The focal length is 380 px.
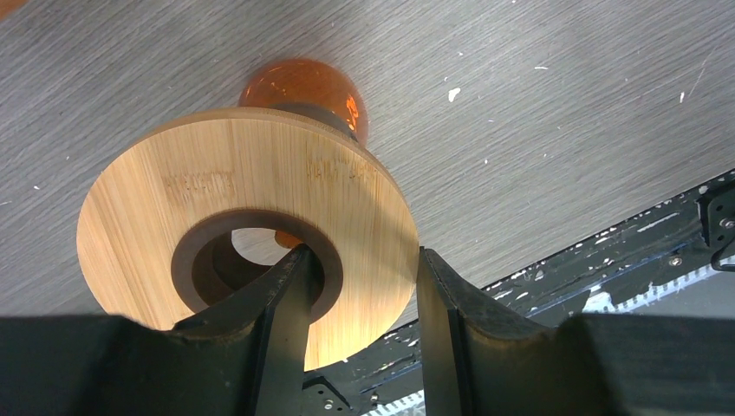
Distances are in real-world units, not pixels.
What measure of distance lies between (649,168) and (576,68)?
0.413 feet

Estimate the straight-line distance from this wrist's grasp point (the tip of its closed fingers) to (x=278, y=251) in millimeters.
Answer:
187

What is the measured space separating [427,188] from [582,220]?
0.154m

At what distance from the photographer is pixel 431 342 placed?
0.106 m

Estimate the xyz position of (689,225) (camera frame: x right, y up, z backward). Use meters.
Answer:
(0.312, -0.015, -0.359)

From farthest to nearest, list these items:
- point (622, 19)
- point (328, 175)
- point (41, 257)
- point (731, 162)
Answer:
1. point (731, 162)
2. point (41, 257)
3. point (622, 19)
4. point (328, 175)

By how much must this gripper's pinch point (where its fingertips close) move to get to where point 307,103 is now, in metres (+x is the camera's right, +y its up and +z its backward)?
(-0.037, 0.088, -0.096)

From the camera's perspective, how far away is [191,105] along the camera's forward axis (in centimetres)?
25.1

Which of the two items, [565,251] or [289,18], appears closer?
[289,18]

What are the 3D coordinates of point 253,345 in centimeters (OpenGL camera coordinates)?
(-2.2, -2.6, -7.1)

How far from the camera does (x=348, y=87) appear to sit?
25.3cm

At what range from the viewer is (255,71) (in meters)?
0.245

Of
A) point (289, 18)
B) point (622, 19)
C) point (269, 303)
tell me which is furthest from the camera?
point (622, 19)

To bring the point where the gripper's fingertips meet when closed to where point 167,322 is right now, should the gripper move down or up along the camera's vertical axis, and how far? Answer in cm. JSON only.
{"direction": "down", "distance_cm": 2.6}

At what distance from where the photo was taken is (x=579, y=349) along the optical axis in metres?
0.039

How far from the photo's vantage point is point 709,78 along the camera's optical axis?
28.4cm

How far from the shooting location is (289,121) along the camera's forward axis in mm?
108

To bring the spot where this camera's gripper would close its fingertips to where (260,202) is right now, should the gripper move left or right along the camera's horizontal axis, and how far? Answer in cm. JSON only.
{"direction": "left", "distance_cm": 3.2}

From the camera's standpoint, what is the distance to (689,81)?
284mm

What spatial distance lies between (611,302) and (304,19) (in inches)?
16.04

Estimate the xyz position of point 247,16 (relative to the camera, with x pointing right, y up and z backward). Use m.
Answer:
(-0.074, 0.119, -0.229)

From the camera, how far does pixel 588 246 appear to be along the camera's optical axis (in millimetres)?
358

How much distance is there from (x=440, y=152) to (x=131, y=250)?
0.222 meters

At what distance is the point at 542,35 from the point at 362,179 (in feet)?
0.696

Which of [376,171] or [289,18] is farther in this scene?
[289,18]

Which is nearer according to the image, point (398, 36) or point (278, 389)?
point (278, 389)

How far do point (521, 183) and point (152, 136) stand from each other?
28.1 centimetres
